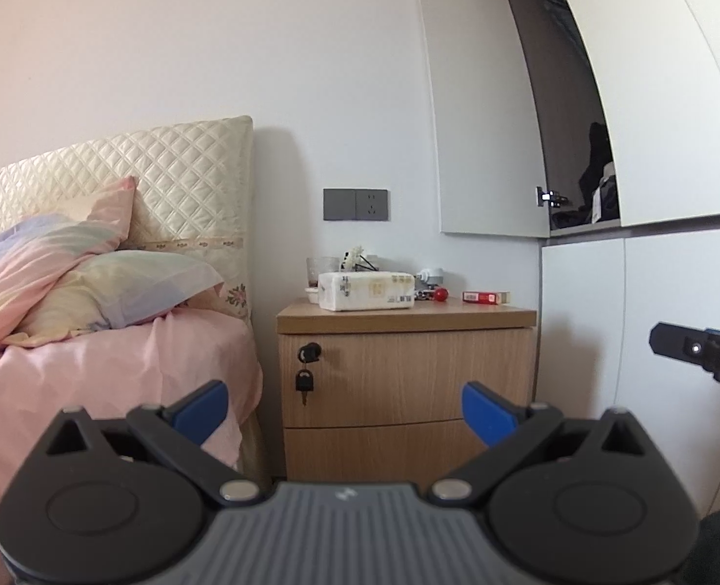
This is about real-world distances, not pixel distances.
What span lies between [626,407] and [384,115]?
3.069 ft

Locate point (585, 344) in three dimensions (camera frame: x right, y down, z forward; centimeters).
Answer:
(55.1, 12.3, 75.2)

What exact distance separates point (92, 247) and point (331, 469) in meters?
0.550

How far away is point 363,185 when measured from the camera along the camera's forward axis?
911 mm

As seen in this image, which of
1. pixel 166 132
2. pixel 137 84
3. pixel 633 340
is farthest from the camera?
pixel 137 84

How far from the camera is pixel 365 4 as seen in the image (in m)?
0.874

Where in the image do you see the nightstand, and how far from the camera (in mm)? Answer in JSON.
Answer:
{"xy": [406, 312], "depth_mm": 507}

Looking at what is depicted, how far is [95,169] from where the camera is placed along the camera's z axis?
2.360 feet

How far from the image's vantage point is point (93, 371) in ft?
0.818

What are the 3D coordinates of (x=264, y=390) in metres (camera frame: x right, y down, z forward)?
(-0.249, 0.256, 0.901)

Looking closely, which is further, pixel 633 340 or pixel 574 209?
pixel 574 209

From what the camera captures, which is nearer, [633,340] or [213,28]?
[633,340]

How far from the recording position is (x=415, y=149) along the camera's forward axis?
91.9 cm

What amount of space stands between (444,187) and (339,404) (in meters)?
0.655

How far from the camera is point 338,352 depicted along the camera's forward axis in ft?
1.604

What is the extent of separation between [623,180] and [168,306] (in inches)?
35.10

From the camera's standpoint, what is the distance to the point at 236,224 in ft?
2.551

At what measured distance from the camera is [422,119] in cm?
91.6
